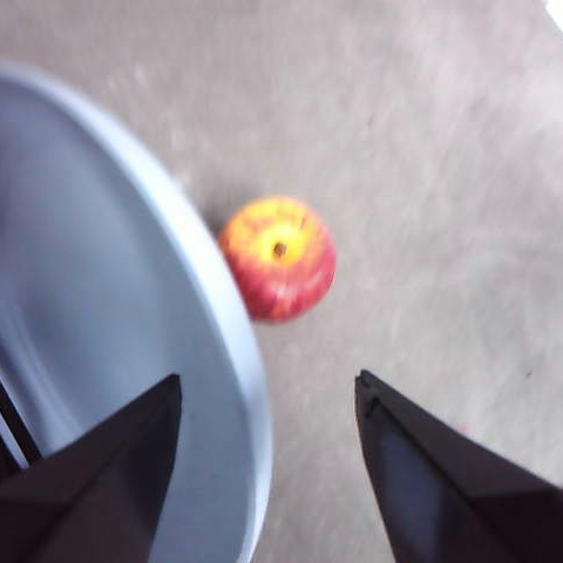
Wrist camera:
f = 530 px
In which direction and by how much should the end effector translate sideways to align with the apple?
0.003 m to the right
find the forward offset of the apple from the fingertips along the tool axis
about 0.175 m
